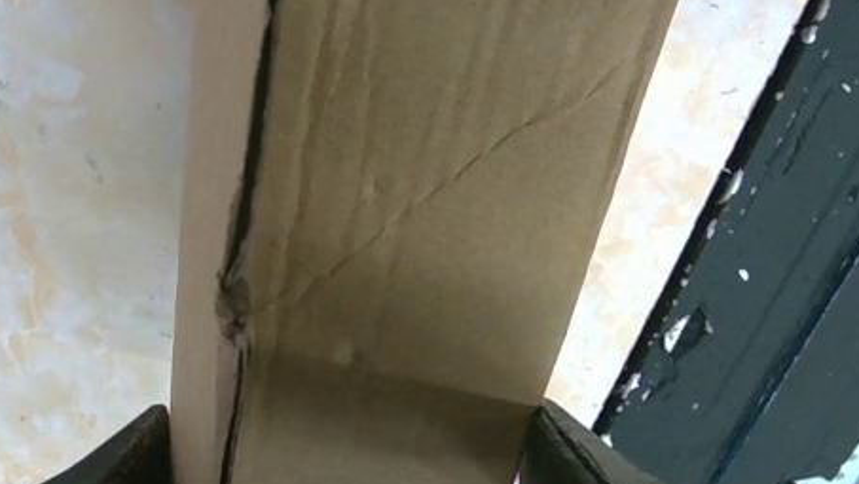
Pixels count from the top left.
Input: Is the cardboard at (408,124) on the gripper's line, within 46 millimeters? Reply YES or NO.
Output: NO.
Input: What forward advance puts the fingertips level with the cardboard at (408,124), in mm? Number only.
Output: 6
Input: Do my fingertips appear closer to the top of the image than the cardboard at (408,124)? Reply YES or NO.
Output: NO.
